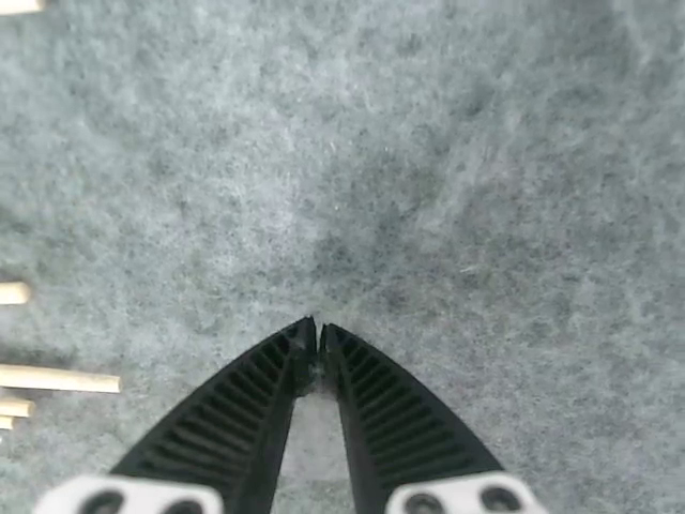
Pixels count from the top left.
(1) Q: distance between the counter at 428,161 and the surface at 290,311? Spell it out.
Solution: Five centimetres.
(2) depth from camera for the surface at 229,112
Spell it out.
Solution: Twelve centimetres.
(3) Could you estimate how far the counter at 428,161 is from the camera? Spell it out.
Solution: Twelve centimetres.
